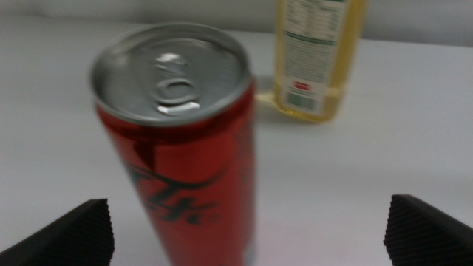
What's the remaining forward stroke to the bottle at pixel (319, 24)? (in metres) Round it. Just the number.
0.14
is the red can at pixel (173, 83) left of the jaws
Yes
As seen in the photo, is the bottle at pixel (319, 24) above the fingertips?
Yes
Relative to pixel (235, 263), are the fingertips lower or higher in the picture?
Higher
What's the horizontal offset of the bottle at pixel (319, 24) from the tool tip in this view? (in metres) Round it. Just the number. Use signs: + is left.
-0.05
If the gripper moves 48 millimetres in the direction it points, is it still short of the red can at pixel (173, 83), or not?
No
